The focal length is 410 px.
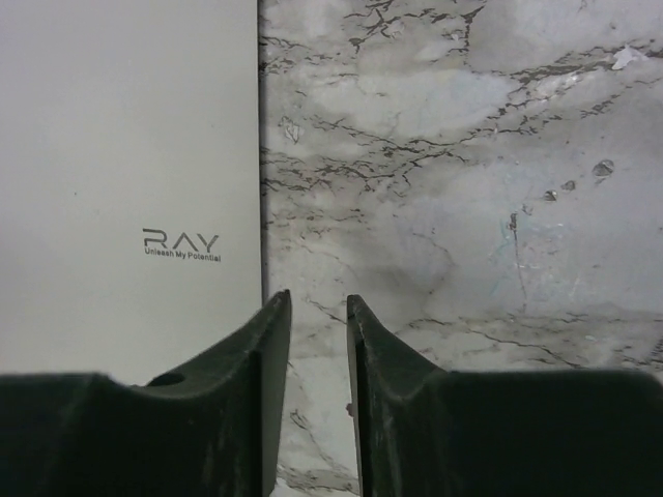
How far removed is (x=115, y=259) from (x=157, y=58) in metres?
0.106

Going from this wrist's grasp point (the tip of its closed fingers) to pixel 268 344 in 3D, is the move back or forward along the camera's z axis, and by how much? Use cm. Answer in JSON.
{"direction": "back", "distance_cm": 4.9}

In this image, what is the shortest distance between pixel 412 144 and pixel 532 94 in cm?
4.6

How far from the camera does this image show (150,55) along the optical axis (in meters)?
0.175

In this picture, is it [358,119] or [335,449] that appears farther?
[335,449]

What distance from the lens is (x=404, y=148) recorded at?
0.163m

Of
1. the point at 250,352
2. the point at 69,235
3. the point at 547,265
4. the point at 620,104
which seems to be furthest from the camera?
the point at 69,235

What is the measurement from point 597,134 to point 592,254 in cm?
4.6

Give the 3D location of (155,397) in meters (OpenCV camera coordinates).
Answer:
(-0.018, 0.015, 0.041)

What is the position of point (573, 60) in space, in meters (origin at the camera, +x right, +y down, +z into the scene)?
(0.083, -0.066, 0.139)

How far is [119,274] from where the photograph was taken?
0.220 metres

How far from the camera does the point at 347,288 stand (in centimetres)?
18.8

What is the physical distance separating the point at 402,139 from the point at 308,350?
0.112m

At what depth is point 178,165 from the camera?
7.41 inches

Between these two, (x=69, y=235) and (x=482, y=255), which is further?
(x=69, y=235)

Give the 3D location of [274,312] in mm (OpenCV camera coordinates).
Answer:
(-18, 18, 122)

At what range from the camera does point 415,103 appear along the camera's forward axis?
0.157 meters

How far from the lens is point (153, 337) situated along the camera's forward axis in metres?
0.227

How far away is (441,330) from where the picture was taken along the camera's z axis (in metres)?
0.183

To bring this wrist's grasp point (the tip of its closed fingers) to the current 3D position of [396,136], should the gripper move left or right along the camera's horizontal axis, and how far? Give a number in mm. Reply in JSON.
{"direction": "right", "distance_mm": 30}

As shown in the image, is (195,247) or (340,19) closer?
(340,19)

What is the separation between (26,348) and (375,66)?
27.7cm

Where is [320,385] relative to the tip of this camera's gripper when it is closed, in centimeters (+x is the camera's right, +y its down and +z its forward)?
(-0.1, 5.0, 6.1)

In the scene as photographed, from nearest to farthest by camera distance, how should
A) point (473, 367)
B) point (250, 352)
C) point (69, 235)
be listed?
point (250, 352) < point (473, 367) < point (69, 235)

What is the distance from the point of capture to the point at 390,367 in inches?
3.19

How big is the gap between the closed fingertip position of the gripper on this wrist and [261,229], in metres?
0.058
